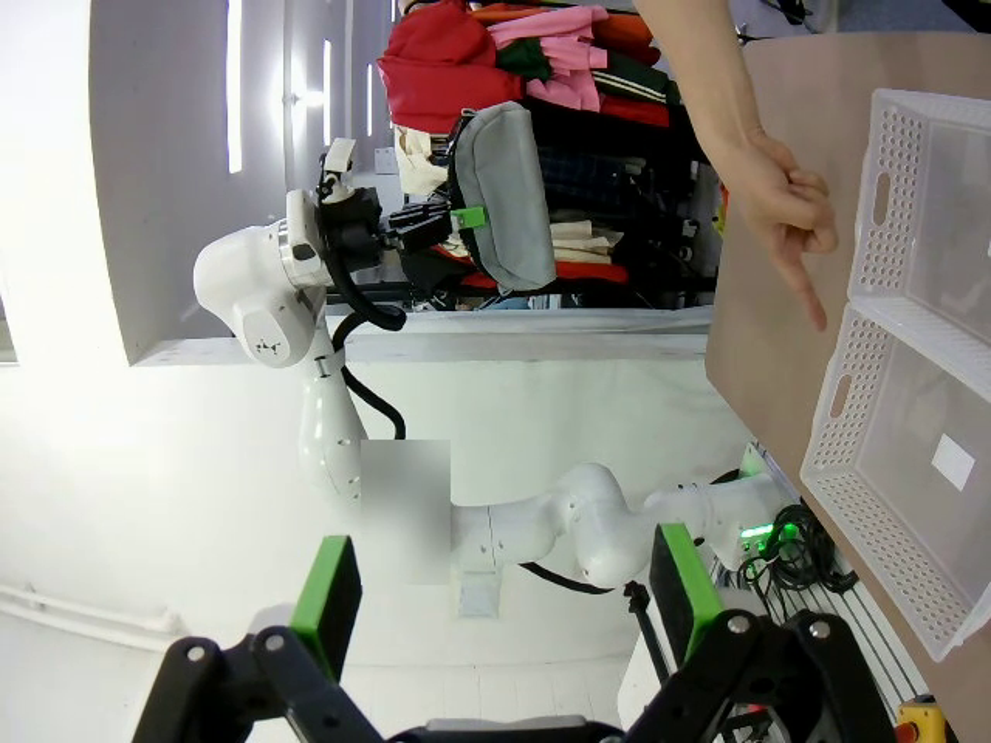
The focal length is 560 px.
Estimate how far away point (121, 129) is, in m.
1.615
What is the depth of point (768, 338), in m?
0.758
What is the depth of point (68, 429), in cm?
196.5
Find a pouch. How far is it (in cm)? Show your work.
Position in the image: (511, 195)
Endpoints: (466, 207), (543, 192)
Span in pixels = √((543 − 466)² + (207 − 192)²) = 78 px
Physical span ≈ 8.7 cm
Distance = focal length × physical span / span in pixels = 560 × 8.7 / 78 = 62.5 cm
